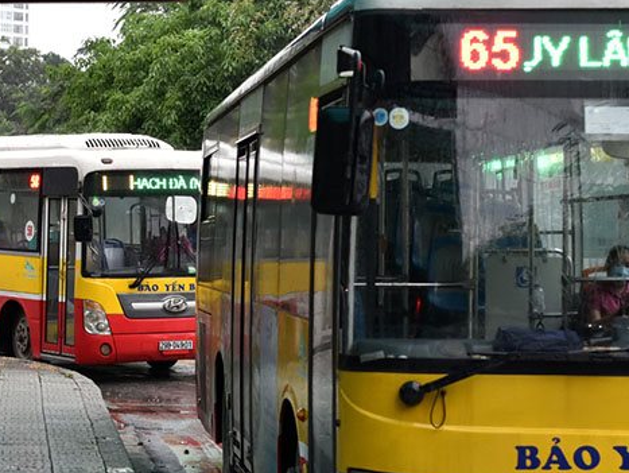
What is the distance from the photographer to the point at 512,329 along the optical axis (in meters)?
6.88

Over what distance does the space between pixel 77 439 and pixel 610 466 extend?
829 centimetres

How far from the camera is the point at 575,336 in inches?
271

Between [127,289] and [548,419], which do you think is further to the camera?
[127,289]

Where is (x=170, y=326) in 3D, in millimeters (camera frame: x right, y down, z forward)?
(-1858, 1163, 22189)

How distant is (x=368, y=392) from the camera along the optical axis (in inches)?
271

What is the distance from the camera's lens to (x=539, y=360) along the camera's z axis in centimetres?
683

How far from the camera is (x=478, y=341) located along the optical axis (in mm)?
6869

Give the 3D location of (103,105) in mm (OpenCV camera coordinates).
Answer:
(-4868, -3008, 39680)

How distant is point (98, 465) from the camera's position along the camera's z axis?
1292cm

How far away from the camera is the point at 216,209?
43.2 ft

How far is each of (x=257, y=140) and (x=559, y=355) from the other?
3935 millimetres

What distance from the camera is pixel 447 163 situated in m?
6.89

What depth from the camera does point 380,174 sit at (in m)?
6.93

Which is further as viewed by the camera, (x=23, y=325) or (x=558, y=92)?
(x=23, y=325)

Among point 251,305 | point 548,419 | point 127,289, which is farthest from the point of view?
point 127,289

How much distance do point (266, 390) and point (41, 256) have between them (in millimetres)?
13912

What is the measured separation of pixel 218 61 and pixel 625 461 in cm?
3058

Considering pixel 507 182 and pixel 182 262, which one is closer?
pixel 507 182

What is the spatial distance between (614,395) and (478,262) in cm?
75

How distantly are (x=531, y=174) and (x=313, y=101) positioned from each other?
1.63 m

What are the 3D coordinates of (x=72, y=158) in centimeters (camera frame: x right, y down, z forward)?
(-322, -104, 2285)

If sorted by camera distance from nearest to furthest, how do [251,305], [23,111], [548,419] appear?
1. [548,419]
2. [251,305]
3. [23,111]
